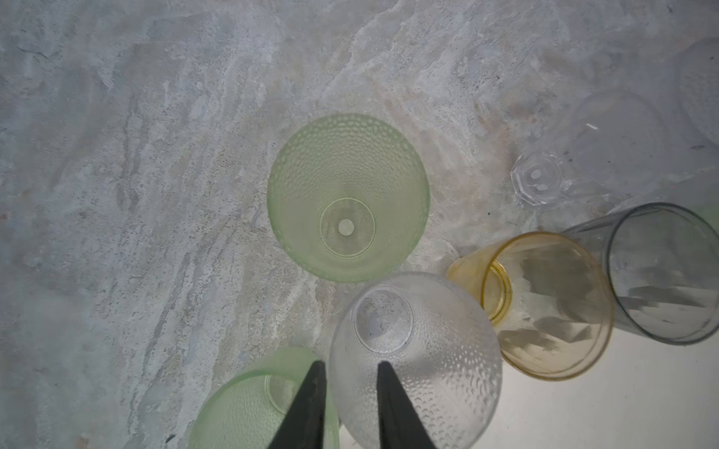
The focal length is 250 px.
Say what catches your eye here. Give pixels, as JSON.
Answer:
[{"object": "clear dimpled tumbler", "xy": [416, 361]}]

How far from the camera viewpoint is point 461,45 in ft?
0.795

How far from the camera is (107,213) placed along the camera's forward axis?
0.700 feet

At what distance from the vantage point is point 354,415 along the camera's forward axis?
4.33 inches

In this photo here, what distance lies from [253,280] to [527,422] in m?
0.244

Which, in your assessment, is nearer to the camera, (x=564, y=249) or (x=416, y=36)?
(x=564, y=249)

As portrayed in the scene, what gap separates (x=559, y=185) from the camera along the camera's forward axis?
227mm

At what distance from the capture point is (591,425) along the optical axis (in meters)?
0.201

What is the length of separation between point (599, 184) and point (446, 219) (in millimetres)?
145

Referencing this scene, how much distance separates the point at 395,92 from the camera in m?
0.235

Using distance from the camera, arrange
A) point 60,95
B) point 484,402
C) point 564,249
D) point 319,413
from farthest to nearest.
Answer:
point 60,95 > point 564,249 > point 484,402 > point 319,413

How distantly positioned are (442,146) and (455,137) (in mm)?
14

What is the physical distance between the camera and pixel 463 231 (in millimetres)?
220

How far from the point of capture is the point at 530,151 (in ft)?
0.755

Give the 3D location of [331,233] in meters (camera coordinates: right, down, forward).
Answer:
(-0.019, 0.003, 0.217)

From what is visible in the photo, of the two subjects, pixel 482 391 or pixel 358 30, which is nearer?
pixel 482 391

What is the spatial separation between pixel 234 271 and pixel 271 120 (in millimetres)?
128

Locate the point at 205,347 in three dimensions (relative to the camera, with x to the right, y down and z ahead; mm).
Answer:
(-120, 88, 203)
